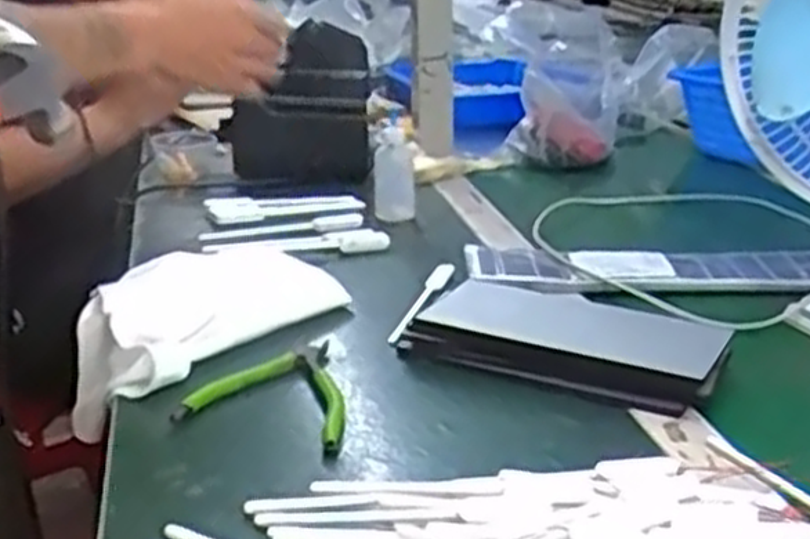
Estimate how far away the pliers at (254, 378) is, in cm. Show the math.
Edges: (180, 401), (343, 441)
Real size across the line of sight ≈ 10.4 cm
Size in pixels = √((343 - 180)² + (441 - 401)²) = 168 px
Focal length ≈ 980 px
Distance from the camera = focal length × real size / size in pixels = 980 × 10.4 / 168 = 60.7 cm
